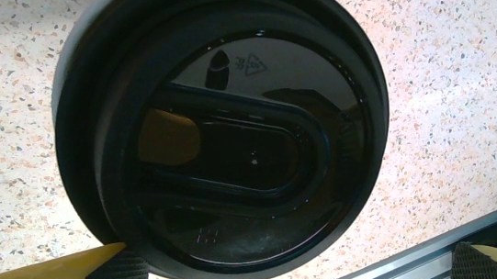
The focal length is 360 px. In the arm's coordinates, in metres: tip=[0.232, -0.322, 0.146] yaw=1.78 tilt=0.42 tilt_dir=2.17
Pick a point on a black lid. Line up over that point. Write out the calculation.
Black lid: at (240, 160)
Where the gripper would land: (284, 238)
Gap right in the picture ~ -0.012 m
Gap up in the picture ~ 0.026 m
Picture right, in the arm's axes = (cos(yaw), sin(yaw)) = (cos(1.78), sin(1.78)) = (-0.208, 0.978)
Picture up, in the arm's axes = (-sin(yaw), cos(yaw)) = (-0.978, -0.208)
Move = gap right * picture right + gap up * picture up = -0.012 * (-0.208, 0.978) + 0.026 * (-0.978, -0.208) = (-0.023, -0.017) m
New position = tip + move = (0.232, -0.322) + (-0.023, -0.017) = (0.209, -0.339) m
Distance to move = sqrt((-0.023)**2 + (-0.017)**2) = 0.029 m
Lined up before the move (within 0.02 m)? 0.029 >= 0.02, so no
